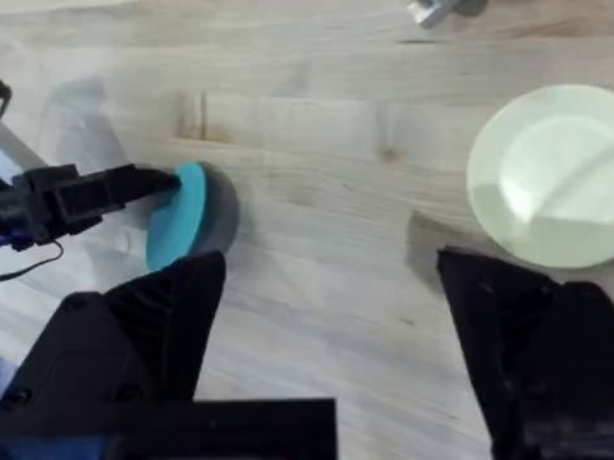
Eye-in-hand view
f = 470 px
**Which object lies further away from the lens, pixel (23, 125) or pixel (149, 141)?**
pixel (23, 125)

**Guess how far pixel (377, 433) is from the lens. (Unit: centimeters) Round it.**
approx. 39 centimeters

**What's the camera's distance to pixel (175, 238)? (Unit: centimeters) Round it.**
approx. 45 centimeters

